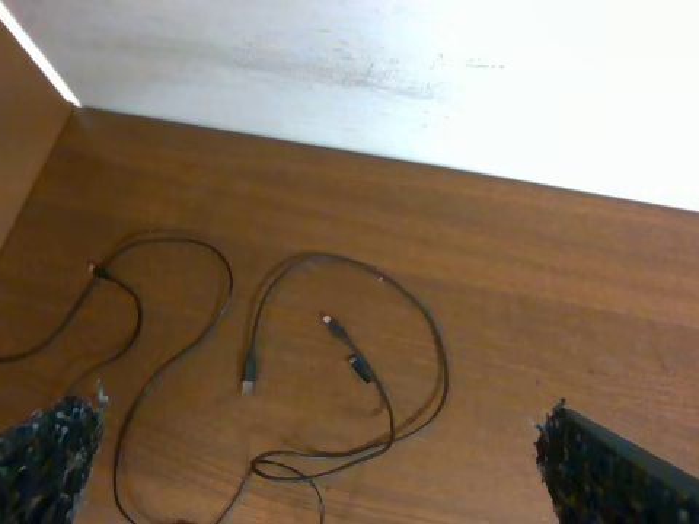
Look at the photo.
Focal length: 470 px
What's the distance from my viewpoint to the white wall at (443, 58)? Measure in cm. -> 45.9
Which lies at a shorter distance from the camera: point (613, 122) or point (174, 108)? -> point (613, 122)
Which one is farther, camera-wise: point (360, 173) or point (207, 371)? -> point (360, 173)
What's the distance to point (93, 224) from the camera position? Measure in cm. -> 58.0
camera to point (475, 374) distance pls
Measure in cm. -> 51.6
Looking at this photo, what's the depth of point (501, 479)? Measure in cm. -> 47.7
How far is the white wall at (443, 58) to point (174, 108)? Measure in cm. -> 36.1
